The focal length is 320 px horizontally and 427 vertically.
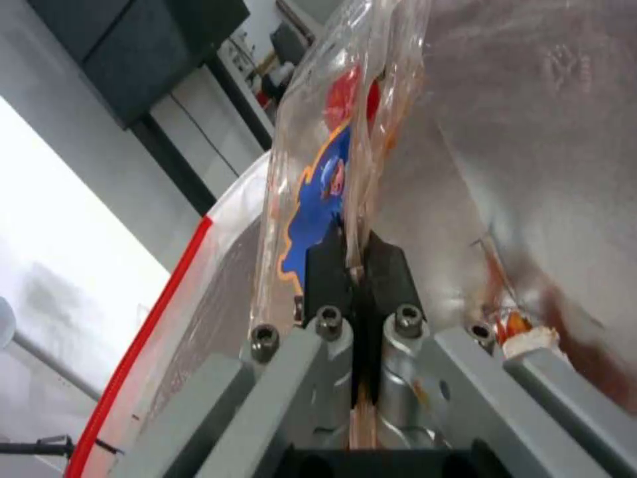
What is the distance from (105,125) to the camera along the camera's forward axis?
2.604ft

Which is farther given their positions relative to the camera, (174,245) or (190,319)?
(174,245)

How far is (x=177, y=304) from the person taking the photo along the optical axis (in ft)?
0.775

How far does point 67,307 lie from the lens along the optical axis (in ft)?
2.920

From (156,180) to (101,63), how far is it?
243mm

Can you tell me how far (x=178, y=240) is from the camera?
880 mm

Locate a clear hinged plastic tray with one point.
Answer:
(319, 165)

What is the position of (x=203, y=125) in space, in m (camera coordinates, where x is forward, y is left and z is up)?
(1.141, 0.413, 0.301)

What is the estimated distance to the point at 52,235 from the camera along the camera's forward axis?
0.773m

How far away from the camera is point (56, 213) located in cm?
74.2

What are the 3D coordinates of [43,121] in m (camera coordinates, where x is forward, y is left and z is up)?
(0.670, 0.580, 0.185)

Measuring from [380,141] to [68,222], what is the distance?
2.876 feet

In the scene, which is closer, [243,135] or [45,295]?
[45,295]

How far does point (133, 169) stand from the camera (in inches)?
32.39

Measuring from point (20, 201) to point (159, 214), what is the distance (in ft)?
0.944

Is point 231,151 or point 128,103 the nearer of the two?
point 128,103

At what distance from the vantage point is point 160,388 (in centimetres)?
23.1

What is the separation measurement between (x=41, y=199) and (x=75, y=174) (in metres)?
0.114
